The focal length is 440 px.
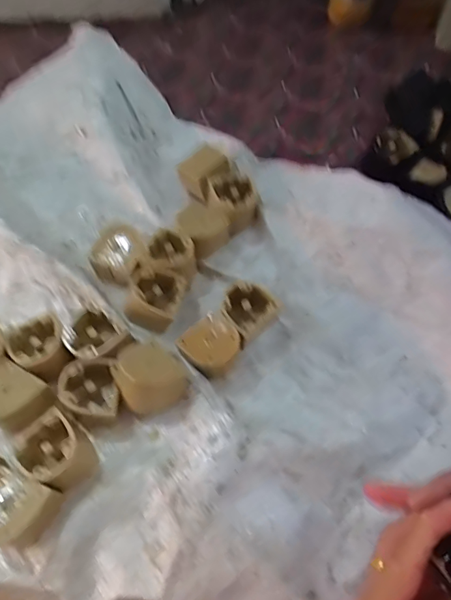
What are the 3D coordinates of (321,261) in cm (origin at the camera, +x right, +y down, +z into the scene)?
(9.7, -3.8, 44.1)

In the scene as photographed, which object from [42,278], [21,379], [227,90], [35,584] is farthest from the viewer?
[227,90]

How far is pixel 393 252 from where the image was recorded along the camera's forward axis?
15.90 inches

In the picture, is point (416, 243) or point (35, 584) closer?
point (35, 584)

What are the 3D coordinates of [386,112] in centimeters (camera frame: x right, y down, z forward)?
(19.9, -23.1, 54.1)

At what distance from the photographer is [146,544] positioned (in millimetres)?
323

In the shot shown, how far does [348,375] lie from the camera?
0.402m

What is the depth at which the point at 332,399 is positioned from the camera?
0.382 metres

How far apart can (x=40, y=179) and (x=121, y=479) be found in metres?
0.375

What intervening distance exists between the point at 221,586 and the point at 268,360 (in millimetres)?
181

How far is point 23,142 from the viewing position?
0.539m

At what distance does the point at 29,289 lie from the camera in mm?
439

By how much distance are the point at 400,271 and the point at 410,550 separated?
0.242m

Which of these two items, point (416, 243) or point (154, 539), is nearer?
point (154, 539)

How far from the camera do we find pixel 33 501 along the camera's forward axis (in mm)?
317

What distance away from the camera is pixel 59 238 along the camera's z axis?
0.477 metres

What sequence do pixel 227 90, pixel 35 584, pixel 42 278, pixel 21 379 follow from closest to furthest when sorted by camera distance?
pixel 35 584
pixel 21 379
pixel 42 278
pixel 227 90

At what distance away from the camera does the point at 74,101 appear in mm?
534

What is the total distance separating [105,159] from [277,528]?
16.83 inches

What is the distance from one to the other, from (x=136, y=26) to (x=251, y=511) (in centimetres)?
69.9

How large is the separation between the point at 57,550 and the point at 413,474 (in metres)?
0.287

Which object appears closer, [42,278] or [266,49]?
[42,278]

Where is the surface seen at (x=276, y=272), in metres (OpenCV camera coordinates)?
(0.052, -0.028, 0.450)
